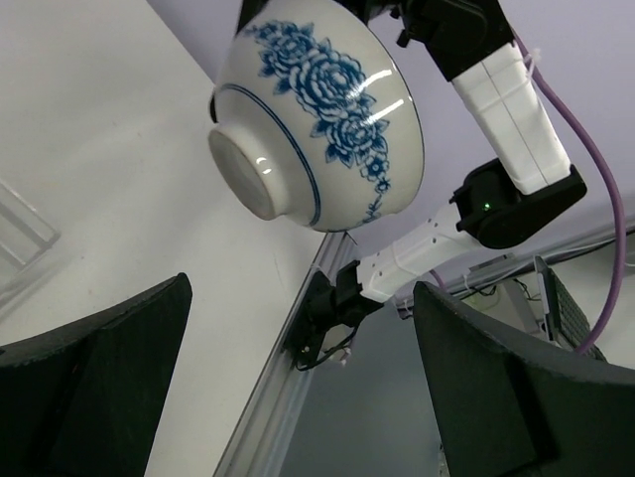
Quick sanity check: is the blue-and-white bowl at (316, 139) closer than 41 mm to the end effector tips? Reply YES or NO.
NO
